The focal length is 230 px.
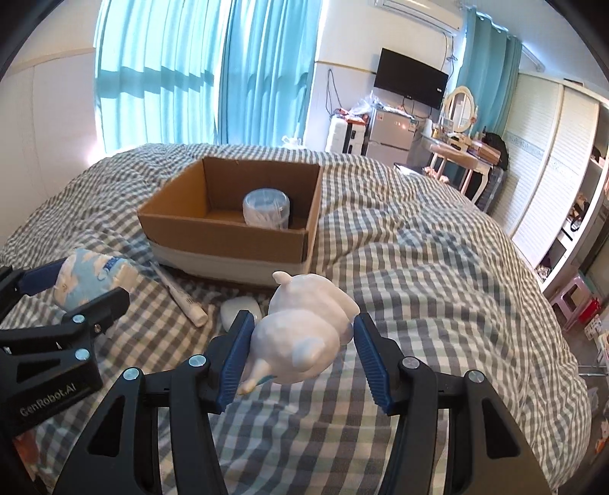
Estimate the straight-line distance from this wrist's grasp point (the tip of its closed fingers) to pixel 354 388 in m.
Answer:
0.066

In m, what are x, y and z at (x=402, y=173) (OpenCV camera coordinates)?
(0.319, -0.269, 0.682)

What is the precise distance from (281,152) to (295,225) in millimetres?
358

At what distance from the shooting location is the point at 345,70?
1.654m

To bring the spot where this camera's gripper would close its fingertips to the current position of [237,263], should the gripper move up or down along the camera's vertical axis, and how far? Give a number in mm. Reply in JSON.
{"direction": "up", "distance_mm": 28}

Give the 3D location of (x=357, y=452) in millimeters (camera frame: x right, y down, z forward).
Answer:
(31, 113, 98)

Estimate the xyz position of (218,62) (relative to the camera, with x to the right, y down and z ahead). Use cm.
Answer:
(-81.0, -183.3, 153.9)

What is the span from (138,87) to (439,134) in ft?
7.961

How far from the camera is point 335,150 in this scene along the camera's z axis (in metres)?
1.821

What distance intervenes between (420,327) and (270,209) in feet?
0.715

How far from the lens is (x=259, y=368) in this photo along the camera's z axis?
0.090 m

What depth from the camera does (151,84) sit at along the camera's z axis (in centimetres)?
86.4

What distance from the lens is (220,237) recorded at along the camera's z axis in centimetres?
24.0

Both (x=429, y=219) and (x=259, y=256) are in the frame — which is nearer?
(x=259, y=256)

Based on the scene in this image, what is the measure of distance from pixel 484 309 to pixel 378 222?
0.252 metres

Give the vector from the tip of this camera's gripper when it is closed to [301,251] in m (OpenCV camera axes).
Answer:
(-0.004, -0.042, 0.114)

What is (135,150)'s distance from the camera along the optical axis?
0.564m

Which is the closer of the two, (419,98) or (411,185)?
(411,185)

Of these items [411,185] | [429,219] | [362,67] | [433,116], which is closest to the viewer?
[429,219]

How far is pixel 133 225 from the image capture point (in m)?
0.314

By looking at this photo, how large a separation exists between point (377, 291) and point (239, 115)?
2419mm

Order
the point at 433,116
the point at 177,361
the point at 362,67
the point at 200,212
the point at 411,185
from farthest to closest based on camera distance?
the point at 433,116 > the point at 362,67 > the point at 411,185 > the point at 200,212 > the point at 177,361

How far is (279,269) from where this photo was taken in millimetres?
265

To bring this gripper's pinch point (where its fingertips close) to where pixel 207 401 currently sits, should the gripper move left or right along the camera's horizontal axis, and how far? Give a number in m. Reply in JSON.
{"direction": "left", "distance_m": 0.031}

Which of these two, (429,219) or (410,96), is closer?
(429,219)

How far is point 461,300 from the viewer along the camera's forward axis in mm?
225

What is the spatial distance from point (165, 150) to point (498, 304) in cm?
95.6
